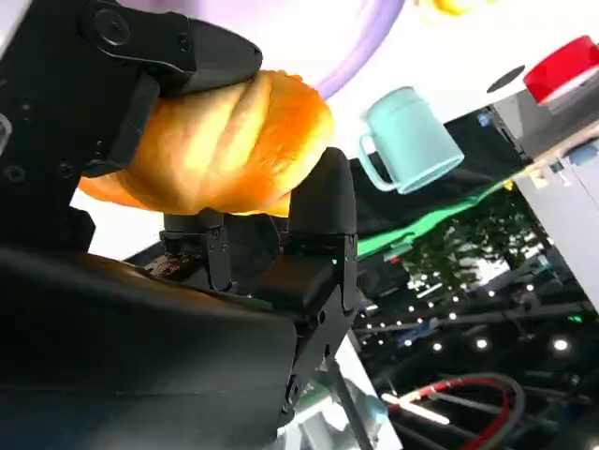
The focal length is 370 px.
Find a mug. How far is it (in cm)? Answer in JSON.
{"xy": [416, 149], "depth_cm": 38.1}
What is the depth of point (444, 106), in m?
0.512
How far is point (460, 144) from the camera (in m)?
0.951
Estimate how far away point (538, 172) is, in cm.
209.9
